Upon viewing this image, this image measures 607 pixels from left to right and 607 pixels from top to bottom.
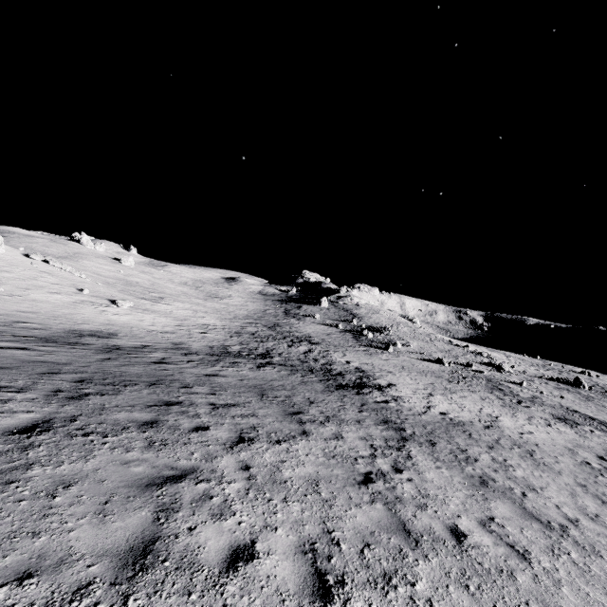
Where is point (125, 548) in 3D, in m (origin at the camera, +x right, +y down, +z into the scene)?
(-2.03, 2.80, 3.46)

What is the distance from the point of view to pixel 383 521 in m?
5.36

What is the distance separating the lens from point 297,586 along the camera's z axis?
357cm

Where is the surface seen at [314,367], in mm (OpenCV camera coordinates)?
(882, 5175, 24531)

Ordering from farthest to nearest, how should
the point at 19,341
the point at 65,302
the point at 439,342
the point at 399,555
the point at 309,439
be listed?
the point at 439,342, the point at 65,302, the point at 19,341, the point at 309,439, the point at 399,555

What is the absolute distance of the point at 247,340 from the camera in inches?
1298

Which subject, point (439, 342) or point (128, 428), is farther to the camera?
point (439, 342)

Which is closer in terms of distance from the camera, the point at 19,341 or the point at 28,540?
the point at 28,540

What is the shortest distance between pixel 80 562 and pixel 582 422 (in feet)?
102

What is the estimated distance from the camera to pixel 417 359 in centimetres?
4122

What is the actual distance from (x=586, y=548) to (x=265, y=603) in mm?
7056

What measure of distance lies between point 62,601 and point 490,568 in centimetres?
572

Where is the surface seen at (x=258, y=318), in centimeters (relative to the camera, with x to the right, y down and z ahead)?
(-883, 288, 5947)

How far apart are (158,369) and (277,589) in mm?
11911

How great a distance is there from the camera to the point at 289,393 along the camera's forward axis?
45.5 ft

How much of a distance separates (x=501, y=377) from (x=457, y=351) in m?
19.0

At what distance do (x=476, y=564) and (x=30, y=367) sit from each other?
1283cm

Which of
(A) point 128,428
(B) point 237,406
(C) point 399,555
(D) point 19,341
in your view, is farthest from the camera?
(D) point 19,341

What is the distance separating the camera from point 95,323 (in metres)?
23.8

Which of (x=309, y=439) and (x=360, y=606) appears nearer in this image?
(x=360, y=606)

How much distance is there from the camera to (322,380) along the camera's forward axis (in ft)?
63.3

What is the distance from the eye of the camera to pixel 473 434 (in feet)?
44.2

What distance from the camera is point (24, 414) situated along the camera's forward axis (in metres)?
6.24
